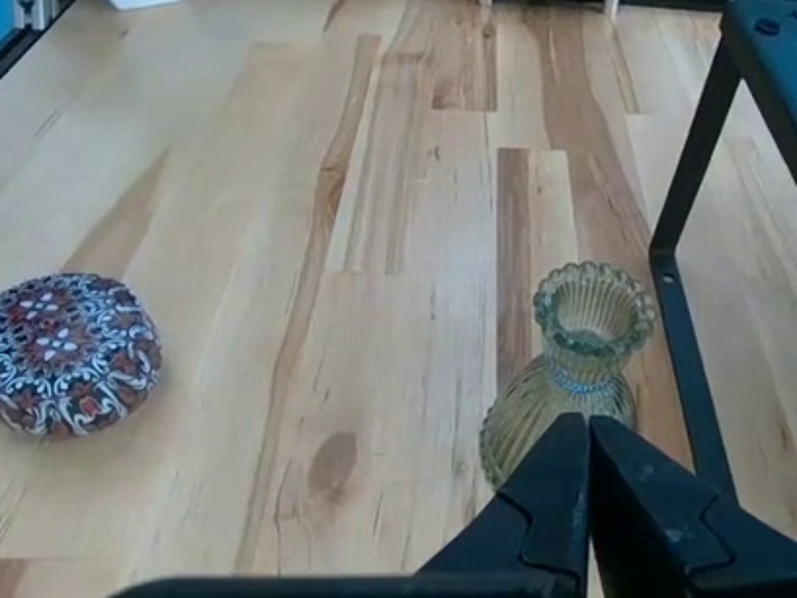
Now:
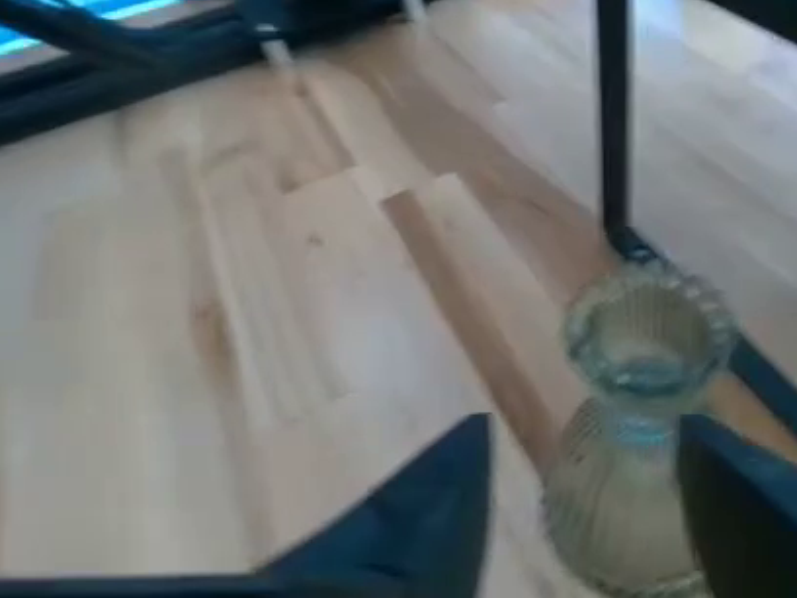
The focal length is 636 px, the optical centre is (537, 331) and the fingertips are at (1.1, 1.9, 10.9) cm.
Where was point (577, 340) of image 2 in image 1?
[545, 303]
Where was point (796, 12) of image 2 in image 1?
[796, 147]
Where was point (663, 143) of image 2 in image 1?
[740, 205]
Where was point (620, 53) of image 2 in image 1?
[720, 122]
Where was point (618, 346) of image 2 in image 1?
[574, 319]
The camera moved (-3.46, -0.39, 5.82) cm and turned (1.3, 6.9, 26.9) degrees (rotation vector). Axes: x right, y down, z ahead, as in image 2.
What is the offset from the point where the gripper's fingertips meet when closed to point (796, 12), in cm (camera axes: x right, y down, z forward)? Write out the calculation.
In image 1: (796, 147)
Lens distortion: small
Without the rotation = (796, 147) rotated by (-1.3, -6.9, -26.9) degrees = (610, 92)
Disparity in x = 610 - 796 = -186 px
Pixels from centre = 610 - 537 = 73 px
Depth = (focal length * move right - pixels from centre * move ahead) / disparity = (636 * (-3.46) - 73 * 5.82) / (-186) = (-2200.56 - 424.86) / (-186) = -2625.42 / (-186) = 14.1 cm
Right of the camera = (x - centre x) * depth / focal length = (796 - 537) * 14.1 / 636 = 5.7 cm
Down from the camera = (y - centre y) * depth / focal length = (12 - 331) * 14.1 / 636 = -7.1 cm
Offset = (right, down, depth) - fingertips = (5.7, -7.1, 14.1) - (1.1, 1.9, 10.9) = (4.6, -9.0, 3.2) cm
Is that point where the fingertips would close? no
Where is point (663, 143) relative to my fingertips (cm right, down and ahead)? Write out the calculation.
In image 1: (740, 205)
Lens distortion: small
Without the rotation = (740, 205) rotated by (-1.3, -6.9, -26.9) degrees = (588, 164)
Disparity in x = 588 - 663 = -75 px
Pixels from centre = 588 - 537 = 51 px
Depth = (focal length * move right - pixels from centre * move ahead) / disparity = (636 * (-3.46) - 51 * 5.82) / (-75) = (-2200.56 - 296.82) / (-75) = -2497.38 / (-75) = 33.3 cm
Right of the camera = (x - centre x) * depth / focal length = (663 - 537) * 33.3 / 636 = 6.6 cm
Down from the camera = (y - centre y) * depth / focal length = (143 - 331) * 33.3 / 636 = -9.8 cm
Offset = (right, down, depth) - fingertips = (6.6, -9.8, 33.3) - (1.1, 1.9, 10.9) = (5.5, -11.7, 22.4) cm
Is that point where the fingertips would close? no
